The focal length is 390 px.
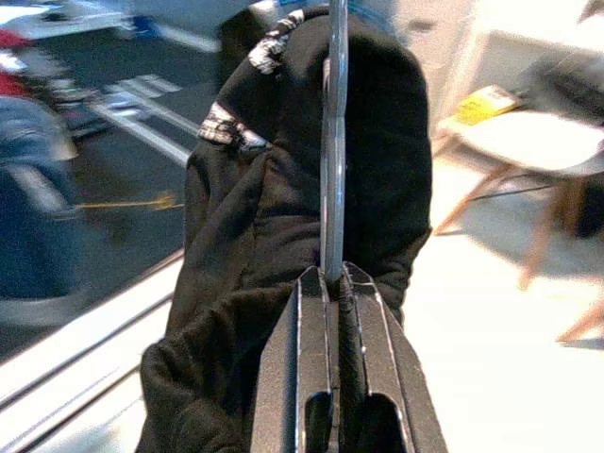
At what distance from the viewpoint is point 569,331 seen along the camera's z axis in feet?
3.514

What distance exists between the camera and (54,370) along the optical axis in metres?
0.870

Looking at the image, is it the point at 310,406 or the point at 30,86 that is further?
the point at 30,86

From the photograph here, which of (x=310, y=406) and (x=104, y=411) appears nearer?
(x=310, y=406)

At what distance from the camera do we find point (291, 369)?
70 millimetres

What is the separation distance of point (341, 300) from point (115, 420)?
3.120 ft

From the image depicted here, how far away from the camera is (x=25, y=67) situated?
3.544 feet

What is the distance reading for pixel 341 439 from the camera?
0.232ft

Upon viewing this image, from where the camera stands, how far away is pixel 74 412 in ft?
2.713

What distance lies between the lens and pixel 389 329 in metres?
0.077

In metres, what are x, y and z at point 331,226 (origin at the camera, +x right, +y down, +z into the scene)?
(0.007, 0.000, 0.103)

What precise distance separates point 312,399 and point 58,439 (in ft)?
3.246

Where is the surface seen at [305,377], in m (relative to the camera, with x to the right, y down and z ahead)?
(0.000, 0.027, 0.067)

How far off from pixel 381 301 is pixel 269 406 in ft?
0.110

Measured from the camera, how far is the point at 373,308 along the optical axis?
8.2cm

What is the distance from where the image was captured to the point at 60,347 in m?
0.907

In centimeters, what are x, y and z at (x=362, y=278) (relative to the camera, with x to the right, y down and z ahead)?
(1.4, 1.3, 9.3)

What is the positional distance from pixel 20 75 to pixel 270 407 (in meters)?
1.341

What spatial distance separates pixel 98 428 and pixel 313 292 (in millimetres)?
960
